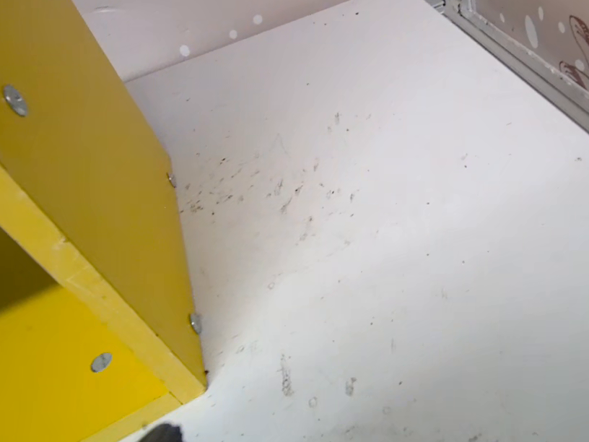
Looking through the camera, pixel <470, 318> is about 23.0 cm away.
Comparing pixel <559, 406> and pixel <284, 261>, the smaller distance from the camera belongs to pixel <559, 406>.
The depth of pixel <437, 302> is 24.3 cm.
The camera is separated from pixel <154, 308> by 24.3 cm.
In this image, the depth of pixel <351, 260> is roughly 28.0 cm.
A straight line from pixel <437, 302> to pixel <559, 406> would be 7.3 cm long.
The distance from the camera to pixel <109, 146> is 28.0 cm.
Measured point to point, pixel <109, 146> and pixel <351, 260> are 13.5 cm apart.
